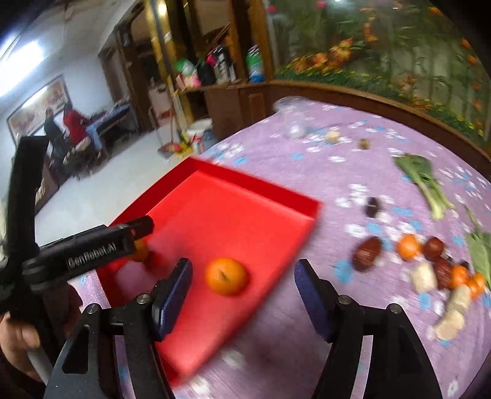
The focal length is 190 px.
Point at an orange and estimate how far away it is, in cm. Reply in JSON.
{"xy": [226, 276], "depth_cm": 16.3}
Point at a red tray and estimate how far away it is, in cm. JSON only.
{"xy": [208, 211], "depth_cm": 25.7}
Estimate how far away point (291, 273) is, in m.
0.19
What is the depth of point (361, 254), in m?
0.16
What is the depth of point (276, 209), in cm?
23.6
